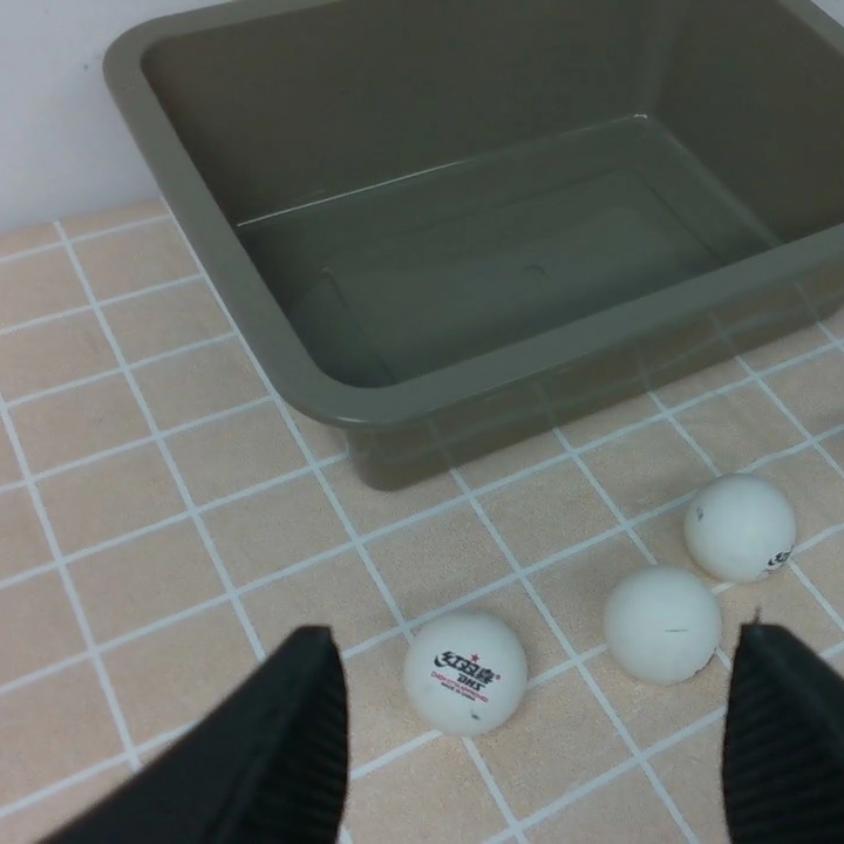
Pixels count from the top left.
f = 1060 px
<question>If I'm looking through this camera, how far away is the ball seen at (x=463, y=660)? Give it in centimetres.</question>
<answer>31.7</answer>
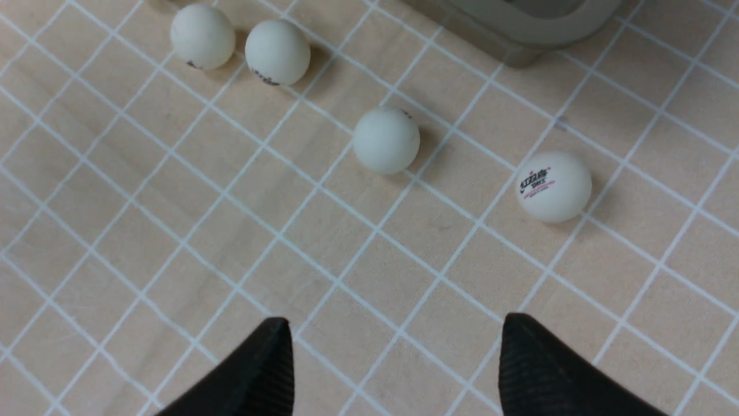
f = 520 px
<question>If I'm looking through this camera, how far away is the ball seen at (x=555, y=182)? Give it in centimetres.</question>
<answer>27.8</answer>
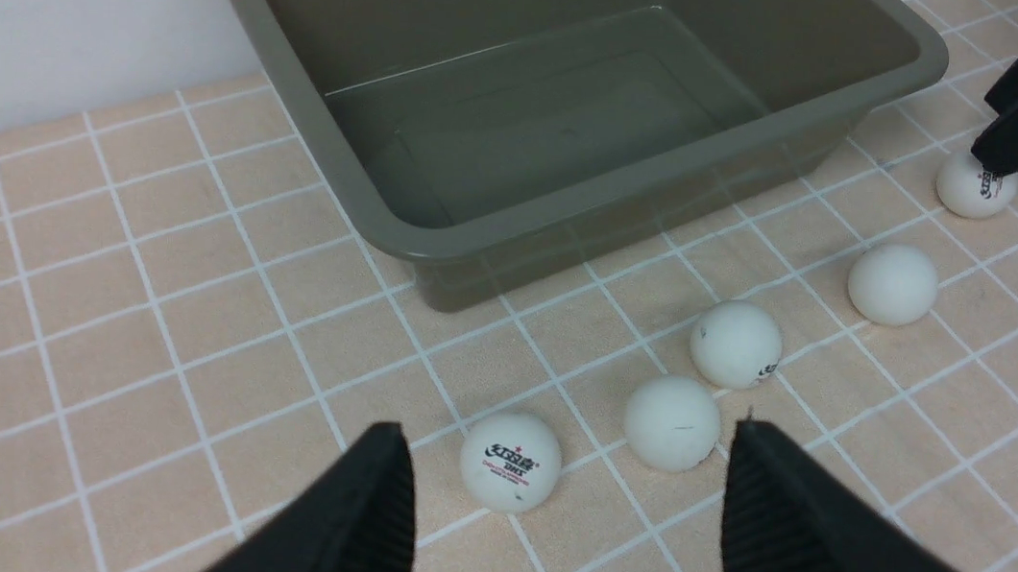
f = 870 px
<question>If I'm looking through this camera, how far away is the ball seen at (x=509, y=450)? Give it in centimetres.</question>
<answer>31.8</answer>
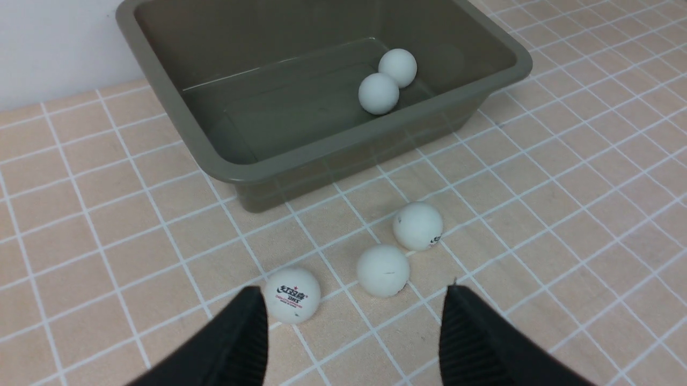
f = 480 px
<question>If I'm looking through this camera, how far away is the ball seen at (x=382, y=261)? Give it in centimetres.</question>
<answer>34.0</answer>
